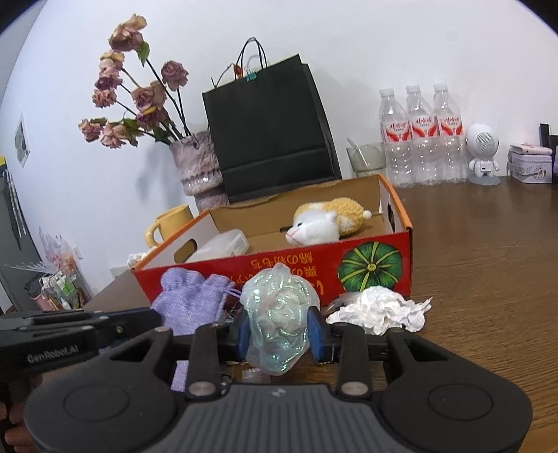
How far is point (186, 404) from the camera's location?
5.0cm

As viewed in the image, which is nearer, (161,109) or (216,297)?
(216,297)

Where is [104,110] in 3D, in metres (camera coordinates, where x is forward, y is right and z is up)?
(0.733, -0.689, 0.552)

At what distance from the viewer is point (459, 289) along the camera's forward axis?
0.21m

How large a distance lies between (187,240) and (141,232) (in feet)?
2.23

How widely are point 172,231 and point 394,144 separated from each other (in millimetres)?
541

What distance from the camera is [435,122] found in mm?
425

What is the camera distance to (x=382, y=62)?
1.424 feet

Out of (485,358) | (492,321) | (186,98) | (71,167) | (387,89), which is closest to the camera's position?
(485,358)

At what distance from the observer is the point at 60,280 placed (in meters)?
1.20

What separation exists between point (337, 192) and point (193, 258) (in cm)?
25.0

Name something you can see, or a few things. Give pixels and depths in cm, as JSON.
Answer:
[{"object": "brown wooden table", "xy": [488, 251], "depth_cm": 23.9}]

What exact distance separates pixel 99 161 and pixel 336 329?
1.17 m

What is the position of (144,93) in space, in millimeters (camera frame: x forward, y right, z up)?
(425, -289, 339)

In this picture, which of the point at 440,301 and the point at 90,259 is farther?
the point at 90,259

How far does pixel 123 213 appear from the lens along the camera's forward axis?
3.114 feet

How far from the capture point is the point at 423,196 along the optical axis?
448mm

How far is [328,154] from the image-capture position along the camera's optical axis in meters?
0.48
